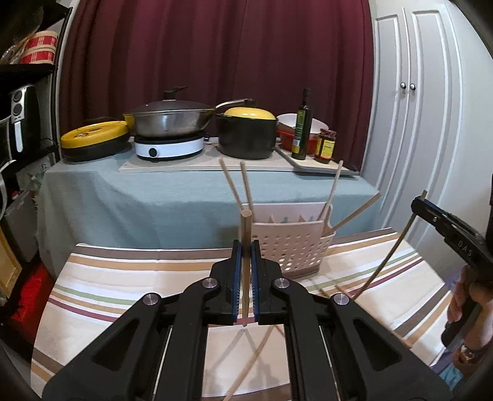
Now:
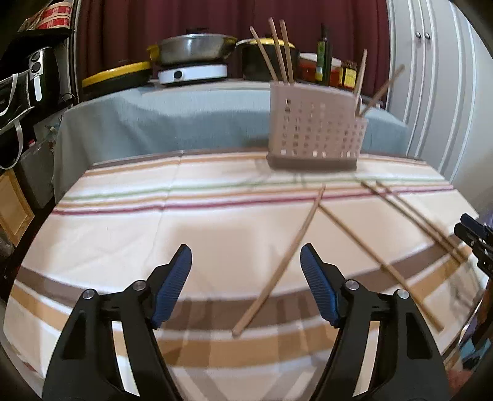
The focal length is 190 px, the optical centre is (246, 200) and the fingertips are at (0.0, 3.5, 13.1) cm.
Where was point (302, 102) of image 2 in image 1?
[267, 236]
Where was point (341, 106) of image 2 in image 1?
[307, 233]
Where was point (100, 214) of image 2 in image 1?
[96, 319]
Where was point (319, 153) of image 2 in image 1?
[284, 269]
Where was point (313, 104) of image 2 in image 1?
[278, 237]
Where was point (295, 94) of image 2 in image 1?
[260, 229]
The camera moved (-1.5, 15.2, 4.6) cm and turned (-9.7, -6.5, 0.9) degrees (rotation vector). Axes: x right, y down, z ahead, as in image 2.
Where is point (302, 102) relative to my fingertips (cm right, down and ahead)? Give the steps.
Match in image 1: (267, 236)
Lens distortion: too large to triangulate
Estimated depth ≈ 24.9 cm
Right of the camera ≈ 8.5 cm
Down from the camera ≈ -14.6 cm
Offset = (right, down, depth) − fingertips = (8.5, -14.6, 24.9) − (0.0, 3.5, 13.1) = (8.5, -18.1, 11.8) cm
Between the fingers? no
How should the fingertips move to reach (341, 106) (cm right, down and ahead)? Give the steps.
Match in image 1: (307, 233)
Lens distortion: too large to triangulate
Estimated depth ≈ 25.0 cm
Right of the camera ≈ 15.3 cm
Down from the camera ≈ -14.9 cm
Offset = (right, down, depth) − fingertips = (15.3, -14.9, 25.0) − (0.0, 3.5, 13.1) = (15.3, -18.4, 11.9) cm
Between the fingers? no
